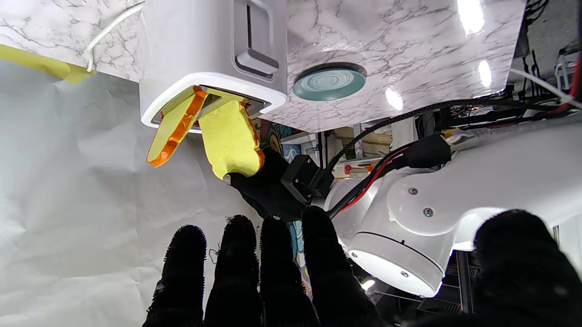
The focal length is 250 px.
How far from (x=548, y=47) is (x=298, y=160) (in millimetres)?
2654

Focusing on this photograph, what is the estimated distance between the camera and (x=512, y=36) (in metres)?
0.481

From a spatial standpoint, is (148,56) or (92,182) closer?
(148,56)

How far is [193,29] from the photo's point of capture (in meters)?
0.238

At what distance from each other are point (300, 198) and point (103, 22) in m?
0.415

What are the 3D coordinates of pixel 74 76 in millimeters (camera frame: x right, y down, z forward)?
(-631, -273, 739)

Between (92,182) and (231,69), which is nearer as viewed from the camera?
(231,69)

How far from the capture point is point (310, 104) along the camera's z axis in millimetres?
808

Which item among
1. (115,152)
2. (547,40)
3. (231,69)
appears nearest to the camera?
(231,69)

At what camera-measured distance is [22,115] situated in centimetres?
62.4

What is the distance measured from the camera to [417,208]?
19.8 centimetres

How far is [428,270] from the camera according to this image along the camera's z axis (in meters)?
0.181

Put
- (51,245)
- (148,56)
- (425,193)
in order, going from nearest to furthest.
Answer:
(425,193) < (148,56) < (51,245)

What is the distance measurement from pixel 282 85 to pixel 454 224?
0.218 m

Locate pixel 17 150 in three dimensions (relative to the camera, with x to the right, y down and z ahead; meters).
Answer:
(-0.674, -0.042, 0.613)

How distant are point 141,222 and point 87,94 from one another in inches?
17.56

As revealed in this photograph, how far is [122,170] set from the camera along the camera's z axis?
2.709 ft

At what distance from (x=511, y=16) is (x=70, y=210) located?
3.643 ft

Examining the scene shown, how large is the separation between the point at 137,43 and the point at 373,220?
492 millimetres

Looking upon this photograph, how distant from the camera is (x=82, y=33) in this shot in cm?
40.9

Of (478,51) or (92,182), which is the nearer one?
(478,51)

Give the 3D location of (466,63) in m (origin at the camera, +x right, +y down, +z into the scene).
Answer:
(0.433, -0.246, 0.585)

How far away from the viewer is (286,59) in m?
0.305
